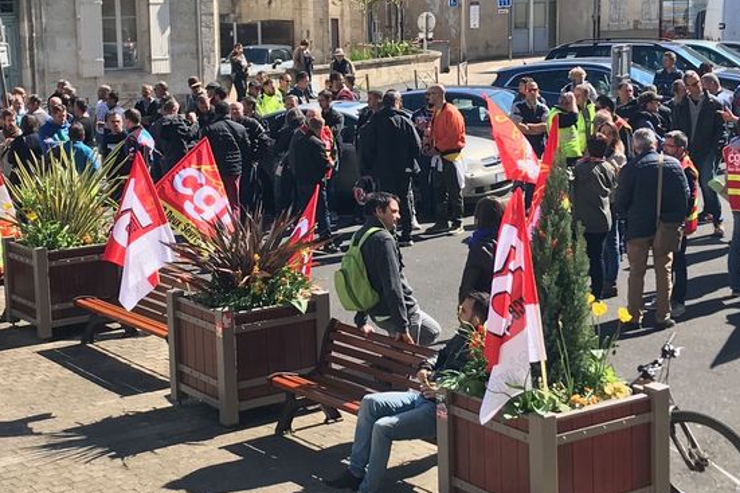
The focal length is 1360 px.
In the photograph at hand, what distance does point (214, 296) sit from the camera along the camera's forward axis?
1001cm

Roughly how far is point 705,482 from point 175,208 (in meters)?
5.11

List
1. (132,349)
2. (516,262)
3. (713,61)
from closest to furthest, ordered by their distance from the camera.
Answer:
(516,262)
(132,349)
(713,61)

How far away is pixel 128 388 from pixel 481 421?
4.69 meters

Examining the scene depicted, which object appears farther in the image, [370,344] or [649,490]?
[370,344]

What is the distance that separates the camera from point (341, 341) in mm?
9456

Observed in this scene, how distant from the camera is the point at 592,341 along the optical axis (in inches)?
284

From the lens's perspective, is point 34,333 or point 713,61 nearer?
point 34,333

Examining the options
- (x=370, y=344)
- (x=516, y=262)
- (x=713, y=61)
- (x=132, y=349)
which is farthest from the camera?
(x=713, y=61)

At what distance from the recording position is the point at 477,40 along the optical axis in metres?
49.3

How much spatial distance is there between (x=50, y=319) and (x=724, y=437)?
696cm

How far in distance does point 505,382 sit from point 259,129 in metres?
10.8

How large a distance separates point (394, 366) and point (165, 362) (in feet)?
11.1

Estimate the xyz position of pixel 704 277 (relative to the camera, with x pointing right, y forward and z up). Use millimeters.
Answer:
(3505, 14244, -324)

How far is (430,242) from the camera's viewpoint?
16.6 metres

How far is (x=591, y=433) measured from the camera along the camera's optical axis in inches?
275

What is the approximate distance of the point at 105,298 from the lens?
12.9 m

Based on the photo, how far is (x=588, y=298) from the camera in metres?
7.25

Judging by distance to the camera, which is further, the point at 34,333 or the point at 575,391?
the point at 34,333

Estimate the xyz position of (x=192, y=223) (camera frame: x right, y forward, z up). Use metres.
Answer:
(-1.42, 10.88, 0.18)

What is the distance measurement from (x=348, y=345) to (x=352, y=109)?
10.0 m

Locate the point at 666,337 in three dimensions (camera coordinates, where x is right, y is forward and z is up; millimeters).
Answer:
(2593, 11876, -798)

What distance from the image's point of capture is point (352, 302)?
9596 mm
